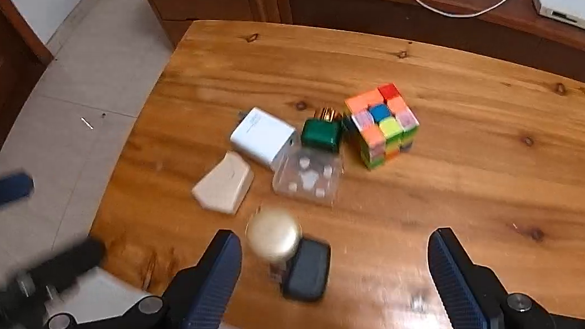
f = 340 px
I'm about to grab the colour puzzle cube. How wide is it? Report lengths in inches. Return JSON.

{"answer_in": 2.3}

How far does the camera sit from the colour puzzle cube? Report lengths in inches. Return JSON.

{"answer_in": 12.2}

